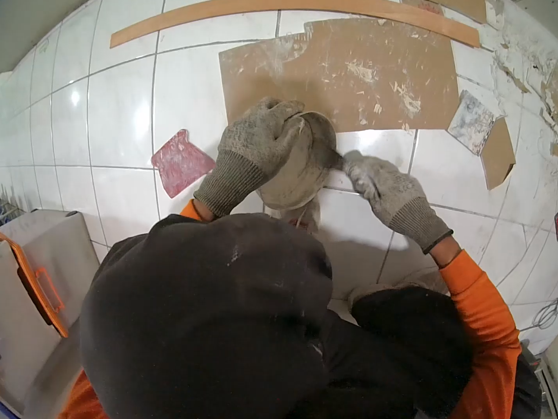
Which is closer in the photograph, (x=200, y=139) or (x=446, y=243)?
(x=446, y=243)

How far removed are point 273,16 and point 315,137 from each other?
0.277 metres

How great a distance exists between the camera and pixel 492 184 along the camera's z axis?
15.94 inches

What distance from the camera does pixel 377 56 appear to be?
36.6cm

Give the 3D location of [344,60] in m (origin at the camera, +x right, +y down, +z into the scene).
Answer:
(0.121, -0.284, 0.384)

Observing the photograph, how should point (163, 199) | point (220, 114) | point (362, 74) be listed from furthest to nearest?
1. point (163, 199)
2. point (220, 114)
3. point (362, 74)

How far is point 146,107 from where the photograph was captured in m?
0.495

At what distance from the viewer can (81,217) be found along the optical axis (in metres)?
0.644

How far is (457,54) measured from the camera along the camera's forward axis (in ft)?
1.054

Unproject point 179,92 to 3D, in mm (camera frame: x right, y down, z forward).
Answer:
(-225, -263, 466)

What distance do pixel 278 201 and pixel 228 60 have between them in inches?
12.17

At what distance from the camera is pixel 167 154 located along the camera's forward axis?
0.531 m

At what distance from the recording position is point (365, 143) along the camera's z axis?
1.733 metres

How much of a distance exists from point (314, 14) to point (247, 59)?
166mm

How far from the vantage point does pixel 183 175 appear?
0.543m

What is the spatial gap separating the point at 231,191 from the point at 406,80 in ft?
1.280

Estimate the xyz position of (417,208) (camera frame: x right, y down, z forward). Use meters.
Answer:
(0.207, -0.003, 0.320)

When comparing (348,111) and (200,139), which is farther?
(200,139)

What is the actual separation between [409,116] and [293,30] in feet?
0.941

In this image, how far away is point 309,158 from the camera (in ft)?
1.521

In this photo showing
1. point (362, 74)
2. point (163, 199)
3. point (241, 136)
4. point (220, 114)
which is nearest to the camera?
point (241, 136)

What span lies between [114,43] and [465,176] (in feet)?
3.127

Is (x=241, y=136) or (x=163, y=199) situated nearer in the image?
(x=241, y=136)
